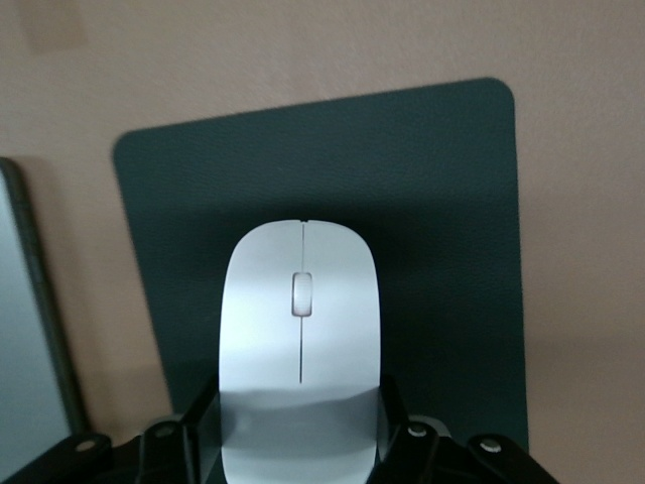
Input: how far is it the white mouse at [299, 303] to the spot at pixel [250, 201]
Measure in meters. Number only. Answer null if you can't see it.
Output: 0.051
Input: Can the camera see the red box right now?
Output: no
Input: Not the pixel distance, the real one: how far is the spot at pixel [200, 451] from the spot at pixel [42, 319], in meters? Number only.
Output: 0.096
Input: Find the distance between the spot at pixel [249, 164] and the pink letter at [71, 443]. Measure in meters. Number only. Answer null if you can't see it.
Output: null
